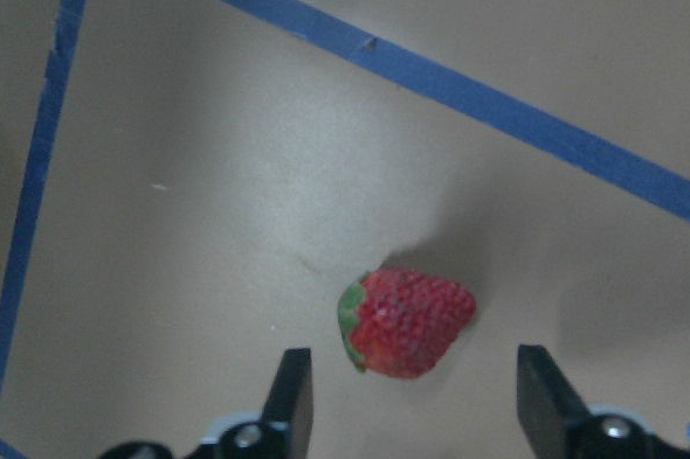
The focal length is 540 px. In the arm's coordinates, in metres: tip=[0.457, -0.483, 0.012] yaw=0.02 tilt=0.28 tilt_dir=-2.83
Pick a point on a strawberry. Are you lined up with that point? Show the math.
Strawberry: at (402, 315)
Where the gripper would land: (414, 375)
Offset right in the picture ≈ -0.001 m
Offset up in the picture ≈ 0.023 m
Picture right, in the arm's axes = (cos(yaw), sin(yaw)) = (cos(0.02), sin(0.02)) = (1.000, 0.020)
Picture up, in the arm's axes = (-sin(yaw), cos(yaw)) = (-0.020, 1.000)
Move = offset right · picture right + offset up · picture up = -0.001 · (1.000, 0.020) + 0.023 · (-0.020, 1.000) = (-0.001, 0.023) m
New position = tip + move = (0.457, -0.483) + (-0.001, 0.023) = (0.456, -0.460) m
Length of the move = √((-0.001)² + 0.023²) = 0.023 m
Lined up (within 0.02 m)? 0.023 ≥ 0.02, so no
